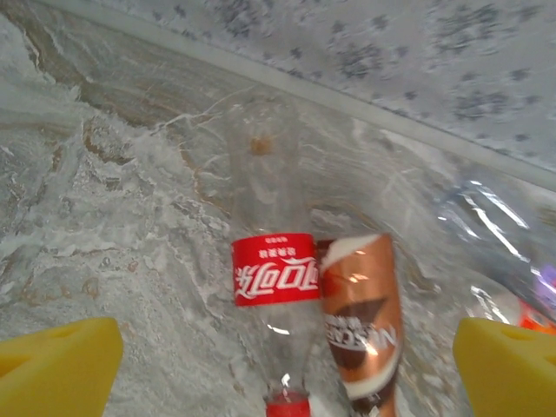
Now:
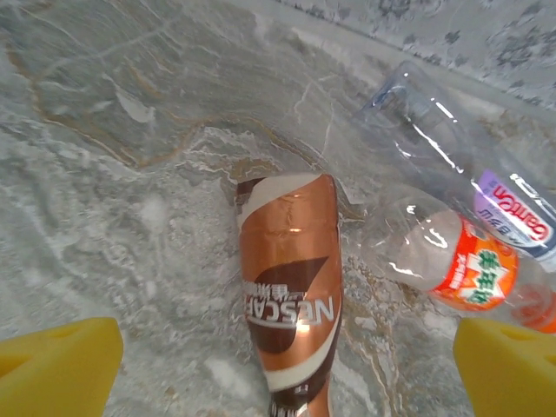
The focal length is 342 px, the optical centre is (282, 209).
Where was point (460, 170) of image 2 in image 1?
[521, 256]
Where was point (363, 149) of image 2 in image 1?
[437, 231]
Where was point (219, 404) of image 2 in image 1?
out of view
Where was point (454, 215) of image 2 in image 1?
[515, 299]
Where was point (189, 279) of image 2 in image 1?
[294, 327]
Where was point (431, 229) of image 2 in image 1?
[493, 309]
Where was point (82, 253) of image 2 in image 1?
[221, 300]
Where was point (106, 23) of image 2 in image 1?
[245, 129]
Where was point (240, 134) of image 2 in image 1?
[338, 215]
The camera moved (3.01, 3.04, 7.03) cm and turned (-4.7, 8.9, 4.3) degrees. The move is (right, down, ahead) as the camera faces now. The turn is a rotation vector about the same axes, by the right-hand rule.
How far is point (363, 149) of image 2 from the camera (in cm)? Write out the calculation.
In image 1: (437, 231)
Lens distortion: small
With the camera's turn undone = (437, 231) rotated by (4.7, -8.9, -4.3) degrees = (377, 193)
Parallax in y = 193 − 149 = 44 px
Pixels from centre = 193 − 209 = -16 px
Depth = (focal length × move down − pixels from centre × move ahead) ÷ parallax = (342 × 3.04 − (-16) × 7.03) ÷ 44 = (1039.68 − (-112.48)) ÷ 44 = 1152.16 ÷ 44 = 26.2 cm
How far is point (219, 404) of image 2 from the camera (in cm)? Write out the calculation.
In image 1: out of view, so can't triangulate
Estimated depth ≈ 20.1 cm
